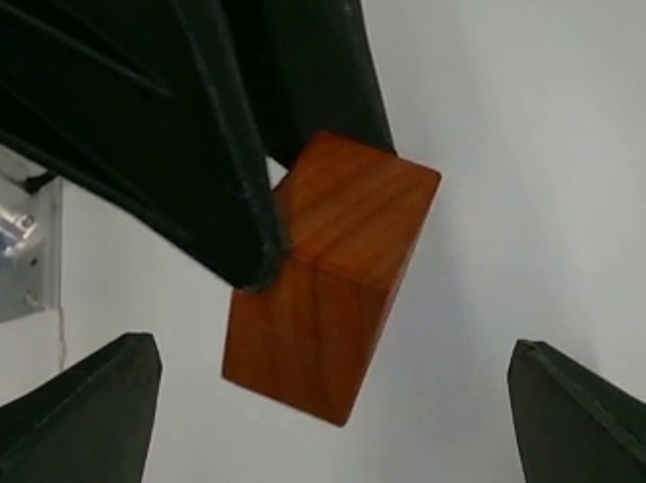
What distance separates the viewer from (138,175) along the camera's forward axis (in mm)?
142

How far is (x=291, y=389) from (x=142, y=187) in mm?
51

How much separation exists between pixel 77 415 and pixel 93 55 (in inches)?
2.53

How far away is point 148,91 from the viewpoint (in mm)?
135

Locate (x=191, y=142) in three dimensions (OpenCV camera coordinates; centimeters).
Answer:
(-2.3, -1.7, 13.5)

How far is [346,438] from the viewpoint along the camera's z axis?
458 millimetres

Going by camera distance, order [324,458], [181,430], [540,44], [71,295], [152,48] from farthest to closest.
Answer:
1. [71,295]
2. [540,44]
3. [181,430]
4. [324,458]
5. [152,48]

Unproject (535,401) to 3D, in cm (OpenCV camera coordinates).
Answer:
(3.6, 2.7, 12.9)

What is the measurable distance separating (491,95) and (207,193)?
1.366 feet

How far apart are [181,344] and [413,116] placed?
0.220m

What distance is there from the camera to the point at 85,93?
0.466 feet

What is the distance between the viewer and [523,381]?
0.449ft

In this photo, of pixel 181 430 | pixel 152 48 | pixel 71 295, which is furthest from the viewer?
pixel 71 295

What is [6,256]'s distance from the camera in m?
0.580

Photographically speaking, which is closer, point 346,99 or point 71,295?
point 346,99

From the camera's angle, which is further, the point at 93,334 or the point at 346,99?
the point at 93,334

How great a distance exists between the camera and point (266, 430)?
475 mm

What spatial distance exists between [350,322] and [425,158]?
0.383 m

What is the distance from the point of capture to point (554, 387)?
0.118m

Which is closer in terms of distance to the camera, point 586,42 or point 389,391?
point 389,391

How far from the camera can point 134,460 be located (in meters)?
0.135

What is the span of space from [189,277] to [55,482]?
1.451 ft

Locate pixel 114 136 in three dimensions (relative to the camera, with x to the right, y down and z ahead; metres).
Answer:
(-0.038, -0.019, 0.142)
